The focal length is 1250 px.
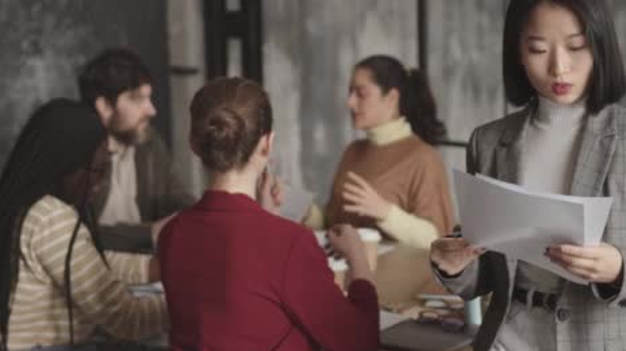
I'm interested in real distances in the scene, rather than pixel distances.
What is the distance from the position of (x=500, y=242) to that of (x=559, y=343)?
0.78 ft

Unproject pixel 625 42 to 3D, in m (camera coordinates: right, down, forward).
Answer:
(1.55, -0.66, 6.17)

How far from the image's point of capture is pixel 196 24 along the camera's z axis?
643 cm

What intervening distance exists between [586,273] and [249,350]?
0.73m

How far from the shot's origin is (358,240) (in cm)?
285

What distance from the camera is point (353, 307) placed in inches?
101

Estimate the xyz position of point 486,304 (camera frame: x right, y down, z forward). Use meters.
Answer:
(0.42, 0.31, 3.04)

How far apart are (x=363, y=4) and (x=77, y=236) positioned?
4.00 meters

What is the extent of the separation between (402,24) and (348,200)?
281 centimetres

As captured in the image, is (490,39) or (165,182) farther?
(490,39)

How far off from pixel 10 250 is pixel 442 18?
345 centimetres

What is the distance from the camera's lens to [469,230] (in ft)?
7.29

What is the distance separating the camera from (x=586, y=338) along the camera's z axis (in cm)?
225

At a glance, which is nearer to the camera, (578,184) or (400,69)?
(578,184)

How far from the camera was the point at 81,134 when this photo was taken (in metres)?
2.99

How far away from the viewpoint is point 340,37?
675 cm

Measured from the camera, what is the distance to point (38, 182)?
2965mm

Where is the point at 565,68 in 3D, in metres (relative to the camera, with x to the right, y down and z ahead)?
(0.45, -0.19, 2.23)

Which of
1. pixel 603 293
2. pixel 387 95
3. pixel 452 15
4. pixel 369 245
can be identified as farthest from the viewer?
pixel 452 15

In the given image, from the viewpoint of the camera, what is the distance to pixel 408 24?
6.93m

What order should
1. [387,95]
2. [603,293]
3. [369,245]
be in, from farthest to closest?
[387,95] → [369,245] → [603,293]

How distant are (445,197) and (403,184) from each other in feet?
0.51

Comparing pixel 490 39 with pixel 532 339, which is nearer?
pixel 532 339
